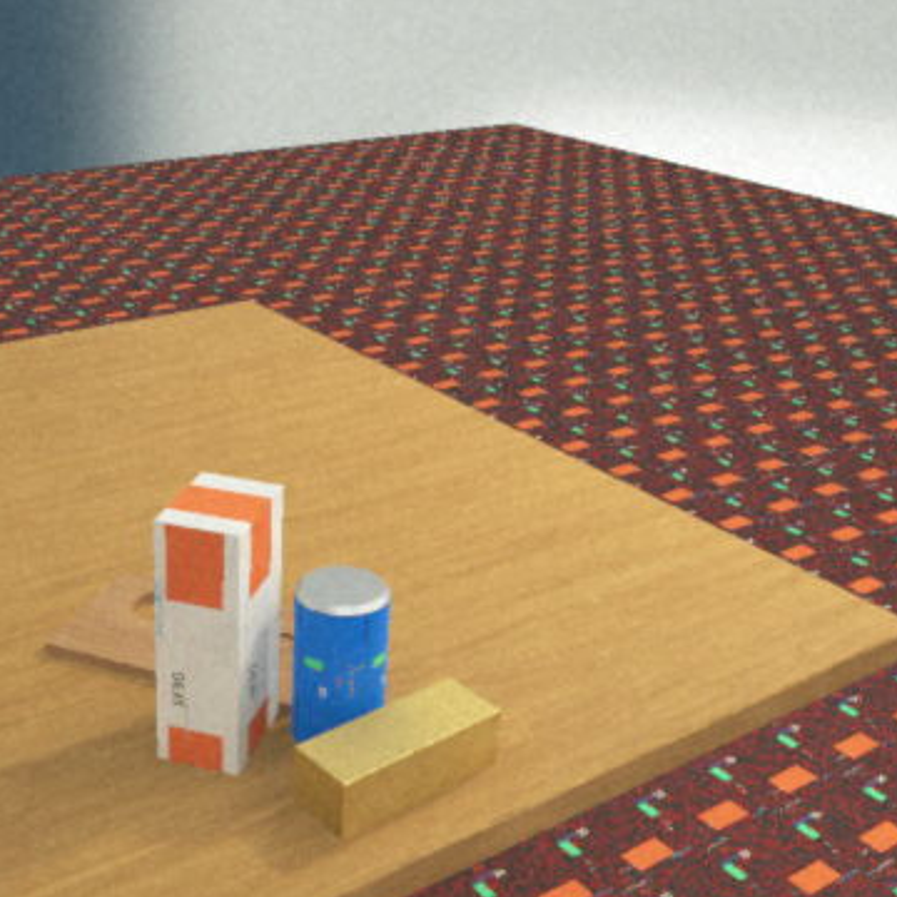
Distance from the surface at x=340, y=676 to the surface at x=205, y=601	11.0 centimeters
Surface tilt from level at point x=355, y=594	1°
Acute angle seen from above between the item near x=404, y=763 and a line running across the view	44°
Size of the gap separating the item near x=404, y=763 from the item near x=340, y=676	0.8 centimeters
